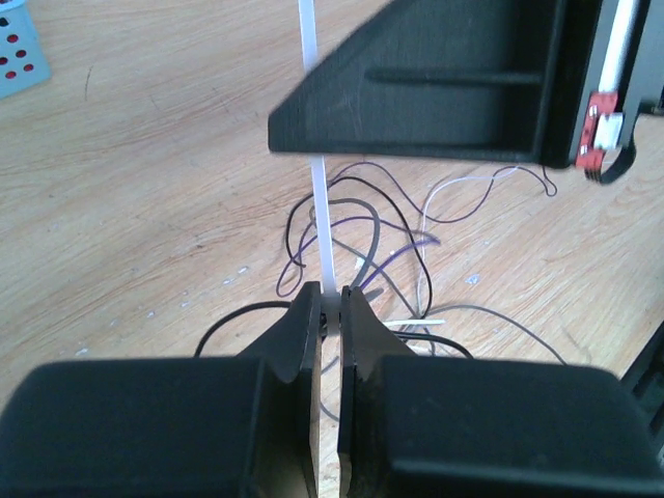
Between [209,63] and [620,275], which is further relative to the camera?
[620,275]

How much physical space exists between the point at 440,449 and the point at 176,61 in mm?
459

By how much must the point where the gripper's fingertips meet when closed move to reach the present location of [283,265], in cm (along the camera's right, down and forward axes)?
(-3.6, -0.5, 20.7)

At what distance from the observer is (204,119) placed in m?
0.39

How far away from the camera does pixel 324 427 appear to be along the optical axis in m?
0.32

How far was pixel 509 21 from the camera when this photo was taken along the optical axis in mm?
117

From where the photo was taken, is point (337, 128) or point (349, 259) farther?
point (349, 259)

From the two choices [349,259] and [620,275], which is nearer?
[349,259]

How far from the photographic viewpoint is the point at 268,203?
0.38 meters

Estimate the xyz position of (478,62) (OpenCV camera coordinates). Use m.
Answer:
(0.044, -0.056, 0.120)

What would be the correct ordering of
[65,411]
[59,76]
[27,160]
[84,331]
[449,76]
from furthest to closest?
[59,76] > [27,160] > [84,331] > [449,76] > [65,411]

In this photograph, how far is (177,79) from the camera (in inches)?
15.72

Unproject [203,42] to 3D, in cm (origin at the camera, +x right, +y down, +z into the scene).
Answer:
(-13.5, -21.9, 42.4)

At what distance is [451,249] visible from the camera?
15.97 inches

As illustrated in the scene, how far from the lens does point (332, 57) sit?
118 mm

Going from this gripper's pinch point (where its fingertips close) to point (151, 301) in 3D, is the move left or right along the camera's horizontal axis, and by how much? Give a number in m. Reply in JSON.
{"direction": "left", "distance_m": 0.136}

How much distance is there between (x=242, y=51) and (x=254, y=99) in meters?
0.06

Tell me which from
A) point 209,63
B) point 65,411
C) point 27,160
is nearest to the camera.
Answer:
point 65,411

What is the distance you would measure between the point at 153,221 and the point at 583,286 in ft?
1.42

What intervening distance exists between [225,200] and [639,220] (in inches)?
19.06

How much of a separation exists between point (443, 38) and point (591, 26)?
0.04 meters

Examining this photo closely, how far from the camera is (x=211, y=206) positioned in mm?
360

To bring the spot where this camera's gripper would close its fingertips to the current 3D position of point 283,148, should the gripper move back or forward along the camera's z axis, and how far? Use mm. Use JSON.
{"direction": "back", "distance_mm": 24}

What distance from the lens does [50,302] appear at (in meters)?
0.30

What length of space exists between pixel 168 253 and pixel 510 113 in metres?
0.29

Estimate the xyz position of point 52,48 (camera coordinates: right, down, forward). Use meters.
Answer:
(-0.263, -0.189, 0.377)

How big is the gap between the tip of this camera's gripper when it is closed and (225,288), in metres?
0.20
